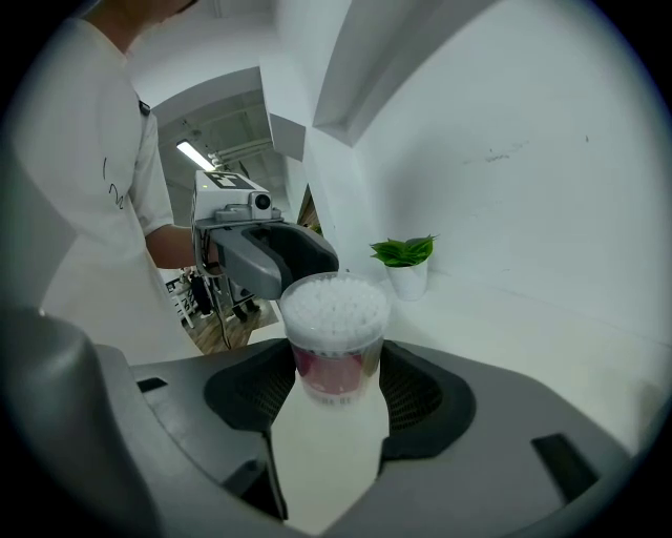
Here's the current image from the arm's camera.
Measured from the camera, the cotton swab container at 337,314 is 2.9 inches away.
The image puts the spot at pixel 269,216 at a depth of 6.9 inches.
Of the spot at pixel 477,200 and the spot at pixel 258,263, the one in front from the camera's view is the spot at pixel 258,263.
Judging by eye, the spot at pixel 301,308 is 3.1 inches from the camera.
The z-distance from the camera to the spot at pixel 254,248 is 4.1 inches.
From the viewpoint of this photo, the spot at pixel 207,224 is 4.8 inches away.
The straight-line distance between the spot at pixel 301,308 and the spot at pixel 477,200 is 16.2 inches.
